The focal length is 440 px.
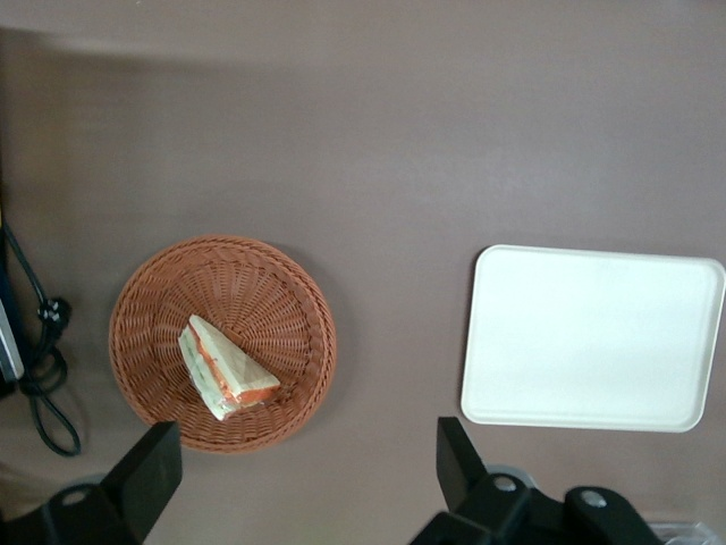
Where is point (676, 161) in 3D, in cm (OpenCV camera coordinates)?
(44.6, -16.7, 62.7)

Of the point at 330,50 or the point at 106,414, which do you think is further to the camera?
the point at 106,414

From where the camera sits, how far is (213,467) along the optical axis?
0.651 metres

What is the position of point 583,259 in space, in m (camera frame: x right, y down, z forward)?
(0.316, -0.027, 0.637)

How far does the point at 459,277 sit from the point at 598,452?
35.4cm

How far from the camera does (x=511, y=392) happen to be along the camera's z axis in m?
0.656

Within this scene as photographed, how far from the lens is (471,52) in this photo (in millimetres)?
595

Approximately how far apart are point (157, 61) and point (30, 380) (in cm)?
46.9

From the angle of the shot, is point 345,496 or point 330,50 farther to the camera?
point 345,496

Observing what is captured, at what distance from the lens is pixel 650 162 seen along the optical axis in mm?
625

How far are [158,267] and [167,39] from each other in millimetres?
300

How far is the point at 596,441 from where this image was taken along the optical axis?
2.209 feet

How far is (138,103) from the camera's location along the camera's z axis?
1.910ft

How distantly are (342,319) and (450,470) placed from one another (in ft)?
1.664

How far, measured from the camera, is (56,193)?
59.1cm

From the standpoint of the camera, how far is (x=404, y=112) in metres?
0.601

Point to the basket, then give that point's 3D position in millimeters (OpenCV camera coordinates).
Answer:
(283, 296), at (-114, 25, 605)

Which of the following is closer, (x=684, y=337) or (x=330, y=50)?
(x=330, y=50)
